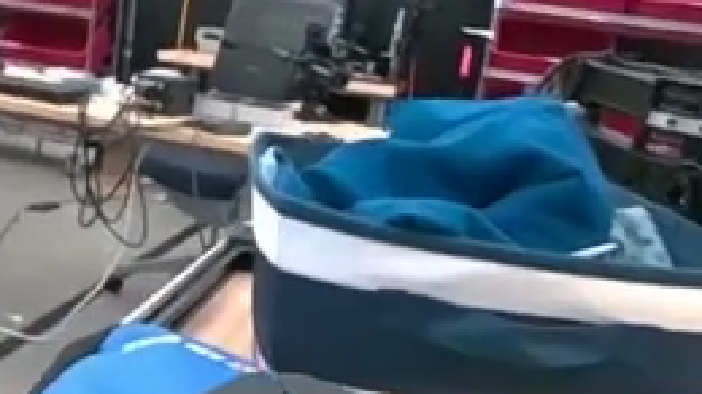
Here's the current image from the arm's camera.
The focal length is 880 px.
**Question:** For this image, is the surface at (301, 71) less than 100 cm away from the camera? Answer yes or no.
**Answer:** no

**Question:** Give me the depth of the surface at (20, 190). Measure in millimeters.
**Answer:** roughly 4041 mm

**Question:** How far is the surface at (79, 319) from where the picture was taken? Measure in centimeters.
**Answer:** roughly 274.6 cm

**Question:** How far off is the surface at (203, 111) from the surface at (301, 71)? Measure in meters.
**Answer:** roughly 0.441 m

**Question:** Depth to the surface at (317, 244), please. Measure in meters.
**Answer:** roughly 0.459 m

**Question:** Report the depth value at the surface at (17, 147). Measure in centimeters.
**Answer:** roughly 470.9 cm

